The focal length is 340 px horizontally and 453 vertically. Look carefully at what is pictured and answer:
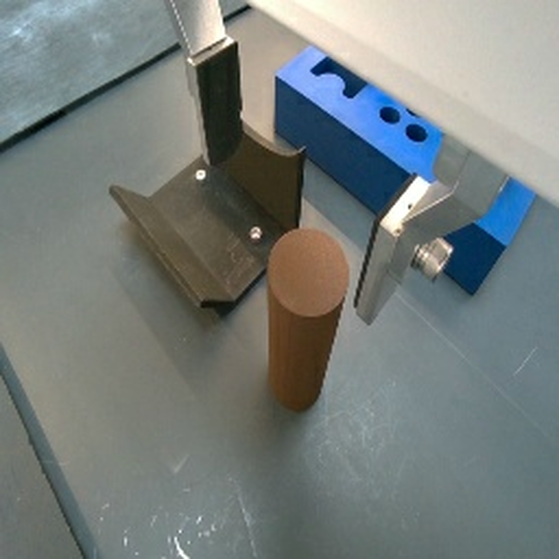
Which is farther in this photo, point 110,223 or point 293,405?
point 110,223

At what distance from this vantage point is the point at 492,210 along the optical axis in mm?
254

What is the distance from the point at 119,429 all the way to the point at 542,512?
0.905ft

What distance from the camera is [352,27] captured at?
0.076 metres

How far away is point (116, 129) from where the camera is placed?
1.200 ft

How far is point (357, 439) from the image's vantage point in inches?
9.03

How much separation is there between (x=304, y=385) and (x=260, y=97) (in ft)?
0.910

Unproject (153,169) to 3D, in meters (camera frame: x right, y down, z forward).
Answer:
(-0.119, -0.083, 0.339)

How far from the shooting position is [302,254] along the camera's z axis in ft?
0.556

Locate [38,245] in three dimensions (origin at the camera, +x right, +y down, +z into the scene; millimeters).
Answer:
(-207, -22, 298)

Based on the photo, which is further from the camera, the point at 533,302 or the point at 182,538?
the point at 533,302

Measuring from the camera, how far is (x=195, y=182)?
0.322m

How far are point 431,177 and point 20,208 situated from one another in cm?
36.5

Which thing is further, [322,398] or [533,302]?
[533,302]

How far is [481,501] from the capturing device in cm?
21.4

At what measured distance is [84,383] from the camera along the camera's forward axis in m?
0.245

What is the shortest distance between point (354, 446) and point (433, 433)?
0.181 ft

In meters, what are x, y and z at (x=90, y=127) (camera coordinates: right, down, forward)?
(-0.198, -0.124, 0.367)

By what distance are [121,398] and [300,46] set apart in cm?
37.7

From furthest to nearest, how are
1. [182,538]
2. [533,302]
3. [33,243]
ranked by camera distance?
[33,243] → [533,302] → [182,538]

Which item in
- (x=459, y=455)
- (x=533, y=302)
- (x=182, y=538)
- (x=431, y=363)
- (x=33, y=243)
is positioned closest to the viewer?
(x=182, y=538)

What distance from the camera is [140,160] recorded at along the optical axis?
1.132 ft
